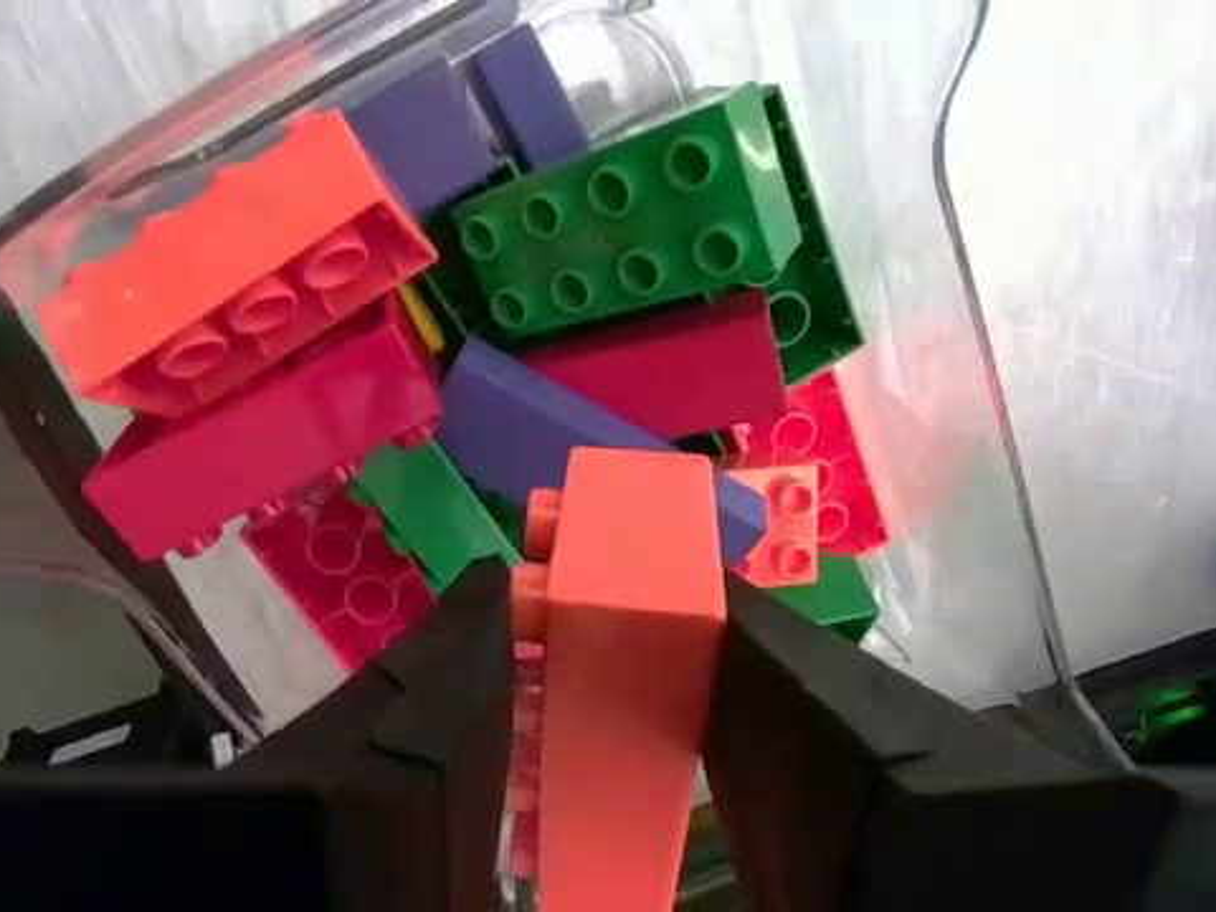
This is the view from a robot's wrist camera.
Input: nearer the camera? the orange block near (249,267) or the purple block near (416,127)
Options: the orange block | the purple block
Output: the orange block
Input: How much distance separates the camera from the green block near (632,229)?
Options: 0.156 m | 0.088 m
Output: 0.156 m
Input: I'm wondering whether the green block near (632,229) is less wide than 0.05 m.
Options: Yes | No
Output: Yes
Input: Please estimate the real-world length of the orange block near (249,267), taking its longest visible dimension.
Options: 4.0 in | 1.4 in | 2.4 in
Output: 2.4 in
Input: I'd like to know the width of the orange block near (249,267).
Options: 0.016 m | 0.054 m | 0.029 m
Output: 0.029 m
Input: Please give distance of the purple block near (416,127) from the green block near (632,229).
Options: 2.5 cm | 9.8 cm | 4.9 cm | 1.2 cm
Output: 4.9 cm
